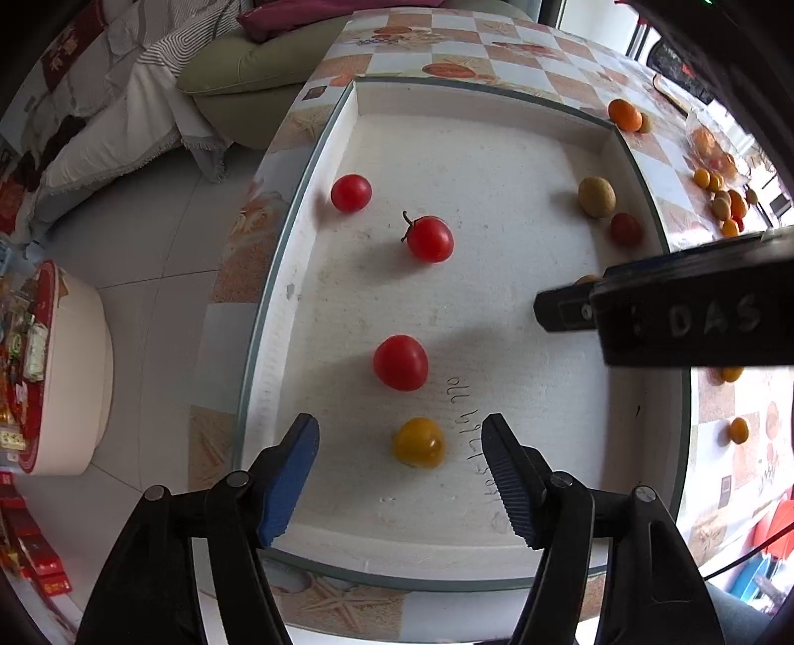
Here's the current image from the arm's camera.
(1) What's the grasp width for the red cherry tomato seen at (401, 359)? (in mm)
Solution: roughly 23 millimeters
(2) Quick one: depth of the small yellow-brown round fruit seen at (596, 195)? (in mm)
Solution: roughly 144 millimeters
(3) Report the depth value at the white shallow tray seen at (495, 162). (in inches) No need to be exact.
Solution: roughly 7 inches
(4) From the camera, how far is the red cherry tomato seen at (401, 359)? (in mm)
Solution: roughly 123 millimeters
